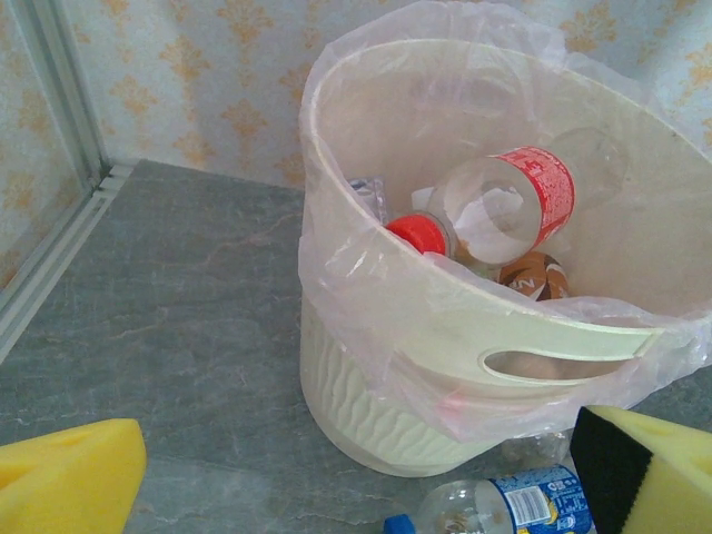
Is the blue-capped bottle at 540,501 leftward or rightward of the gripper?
Right.
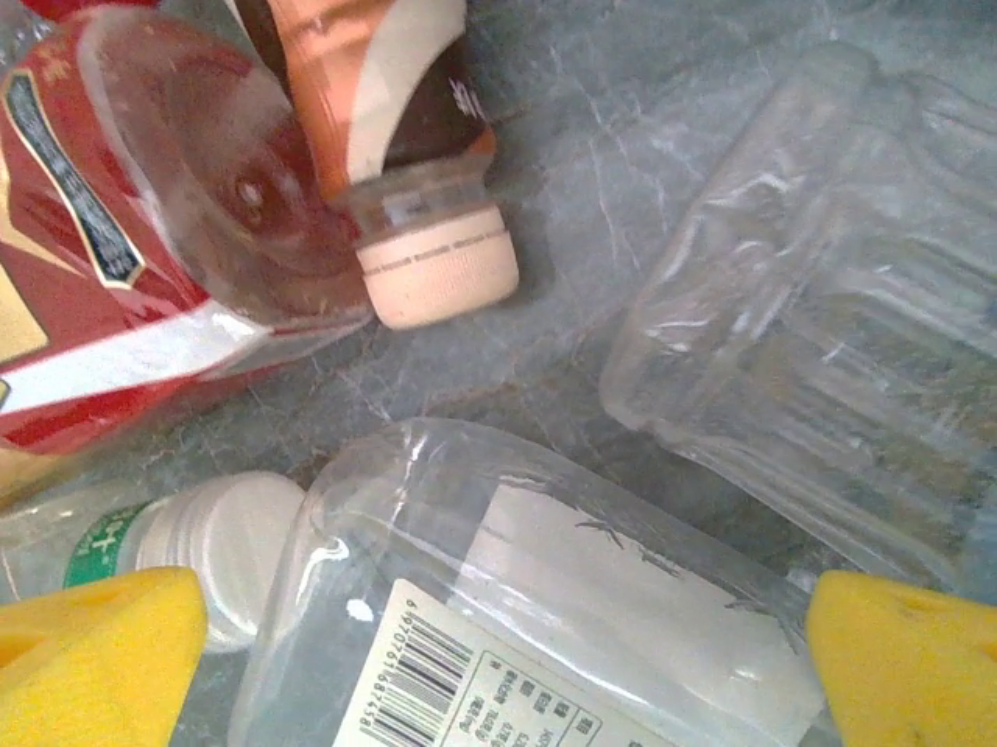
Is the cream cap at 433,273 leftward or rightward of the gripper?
Left.
